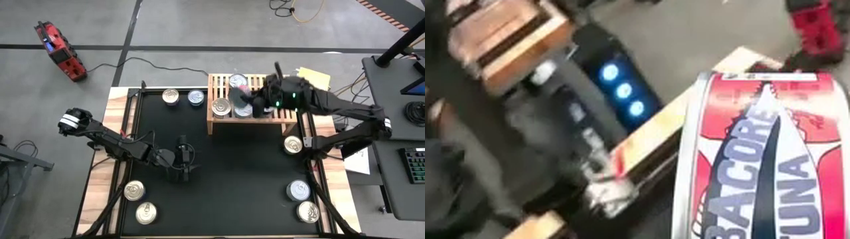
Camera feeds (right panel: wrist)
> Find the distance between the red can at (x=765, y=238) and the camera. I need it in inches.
About 3.1 in
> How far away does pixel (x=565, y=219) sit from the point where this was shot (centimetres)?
About 71.8 cm
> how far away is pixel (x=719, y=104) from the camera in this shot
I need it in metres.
About 0.093 m
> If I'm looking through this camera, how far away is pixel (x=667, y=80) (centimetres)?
About 271.3 cm
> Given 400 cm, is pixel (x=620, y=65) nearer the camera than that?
Yes
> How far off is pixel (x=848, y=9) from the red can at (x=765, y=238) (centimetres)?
About 232.1 cm
